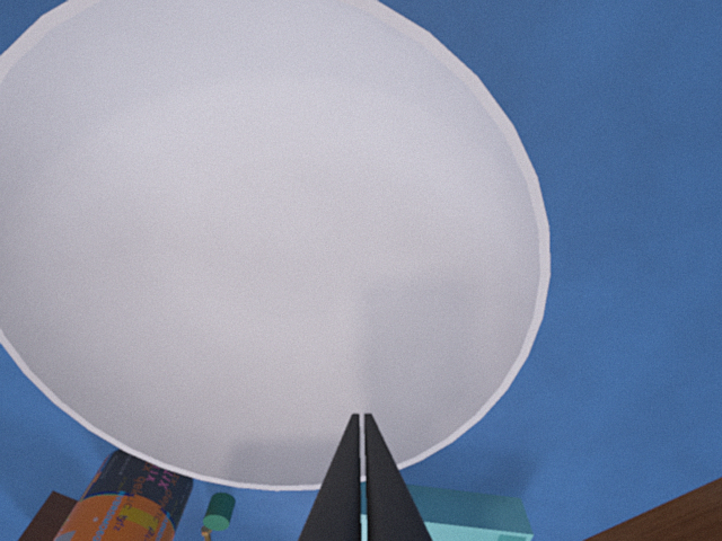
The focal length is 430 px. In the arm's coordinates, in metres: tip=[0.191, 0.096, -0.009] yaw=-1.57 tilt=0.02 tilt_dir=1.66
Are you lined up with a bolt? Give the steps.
Bolt: at (205, 533)
Where the gripper would land: (363, 268)
Offset right in the picture ≈ -0.104 m
Offset up in the picture ≈ -0.190 m
Picture right, in the arm's axes = (cos(yaw), sin(yaw)) = (cos(-1.57), sin(-1.57)) = (0.001, -1.000)
Picture up, in the arm's axes = (-sin(yaw), cos(yaw)) = (1.000, 0.001)
Move = offset right · picture right + offset up · picture up = -0.104 · (0.001, -1.000) + (-0.190) · (1.000, 0.001) = (-0.190, 0.104) m
Goal = tip + move = (0.191, 0.096) + (-0.190, 0.104) = (0.001, 0.200) m
Distance to move = √((-0.190)² + 0.104²) = 0.217 m
Lined up (within 0.02 m)? 0.217 ≥ 0.02, so no
